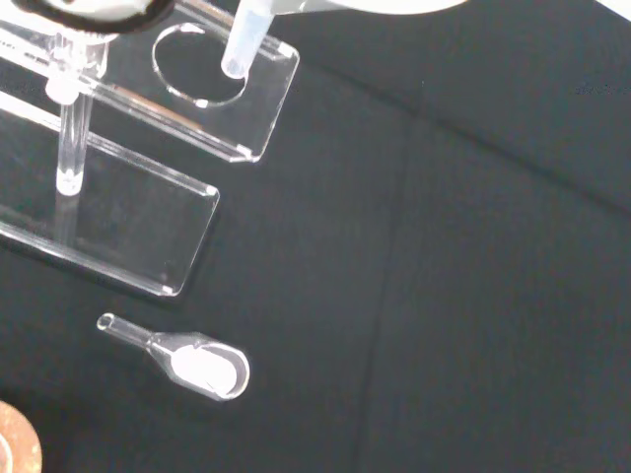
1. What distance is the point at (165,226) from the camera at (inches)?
17.6 inches
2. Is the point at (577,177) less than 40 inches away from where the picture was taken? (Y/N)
Y
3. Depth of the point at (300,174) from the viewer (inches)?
20.3 inches
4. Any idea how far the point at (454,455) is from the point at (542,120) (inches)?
15.5 inches
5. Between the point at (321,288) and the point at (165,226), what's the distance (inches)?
5.2 inches
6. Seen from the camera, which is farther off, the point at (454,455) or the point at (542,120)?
The point at (542,120)
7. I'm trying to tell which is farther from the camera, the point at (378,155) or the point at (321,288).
The point at (378,155)
